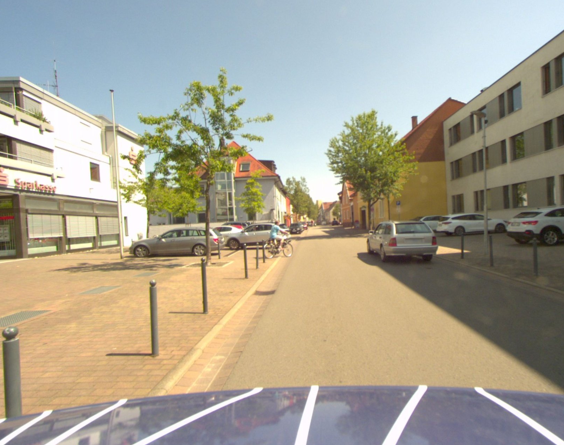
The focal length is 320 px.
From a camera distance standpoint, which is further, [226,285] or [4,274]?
[4,274]

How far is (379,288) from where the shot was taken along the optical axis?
7275 millimetres

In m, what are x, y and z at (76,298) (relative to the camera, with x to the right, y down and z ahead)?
(-4.91, 1.85, 8.34)

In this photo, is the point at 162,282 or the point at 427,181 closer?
the point at 162,282

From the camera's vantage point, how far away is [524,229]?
12.0 metres

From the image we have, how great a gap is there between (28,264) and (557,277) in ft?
66.2

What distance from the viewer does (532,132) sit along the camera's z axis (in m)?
18.4

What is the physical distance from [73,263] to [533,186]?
25.7 metres

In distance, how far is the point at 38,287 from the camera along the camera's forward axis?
10.1 meters

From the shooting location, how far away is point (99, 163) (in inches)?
986

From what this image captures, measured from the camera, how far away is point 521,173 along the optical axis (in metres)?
19.6

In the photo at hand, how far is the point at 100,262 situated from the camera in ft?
51.3

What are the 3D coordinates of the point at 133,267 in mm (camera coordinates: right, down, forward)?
(-5906, 1852, 13706)

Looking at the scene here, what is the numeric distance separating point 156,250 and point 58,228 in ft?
24.5

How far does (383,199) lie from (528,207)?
1225 cm

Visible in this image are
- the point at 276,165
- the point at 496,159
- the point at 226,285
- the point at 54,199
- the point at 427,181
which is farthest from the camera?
the point at 276,165

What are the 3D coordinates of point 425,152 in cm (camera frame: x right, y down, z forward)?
(1471, -712, 3110)

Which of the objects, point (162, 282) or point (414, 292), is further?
point (162, 282)

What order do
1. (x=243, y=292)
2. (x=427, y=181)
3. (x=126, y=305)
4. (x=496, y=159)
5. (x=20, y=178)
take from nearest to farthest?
(x=126, y=305) → (x=243, y=292) → (x=20, y=178) → (x=496, y=159) → (x=427, y=181)

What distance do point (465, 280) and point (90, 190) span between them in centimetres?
2328

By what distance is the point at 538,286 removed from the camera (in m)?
6.35

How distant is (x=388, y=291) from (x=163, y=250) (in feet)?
40.5

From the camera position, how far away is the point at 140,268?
1357 cm
